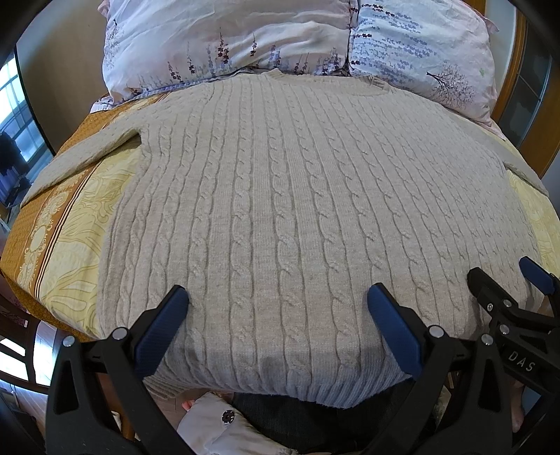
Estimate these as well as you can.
**Question:** Depth reading at the point at column 403, row 179 (mm)? Number only.
**Answer:** 161

**Question:** How far is the point at column 386, row 81 beyond the point at column 252, row 280 as seen from the camera (mm)? Number only.
**Answer:** 189

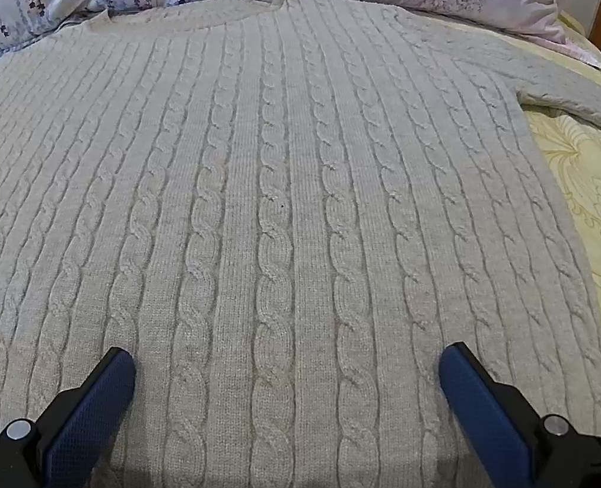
**Question:** Depth reading at the point at column 37, row 69 (mm)? Number only.
**Answer:** 250

**Question:** How far is the point at column 471, row 301 beyond the point at column 205, row 458 as seen from the camera (mm)? Number only.
**Answer:** 33

